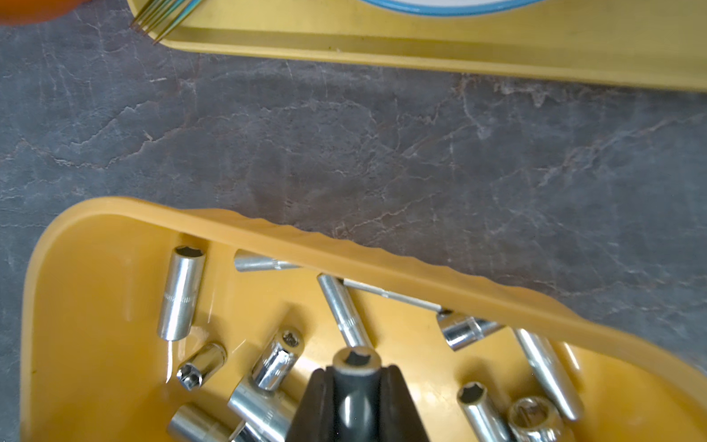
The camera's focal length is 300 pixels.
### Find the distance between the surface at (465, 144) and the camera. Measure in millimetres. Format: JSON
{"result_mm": 136}

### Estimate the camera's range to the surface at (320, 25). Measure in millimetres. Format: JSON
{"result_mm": 140}

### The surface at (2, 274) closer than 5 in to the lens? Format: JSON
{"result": false}

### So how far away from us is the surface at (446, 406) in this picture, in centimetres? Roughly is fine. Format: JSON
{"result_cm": 15}

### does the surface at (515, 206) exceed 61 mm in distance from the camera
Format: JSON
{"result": true}

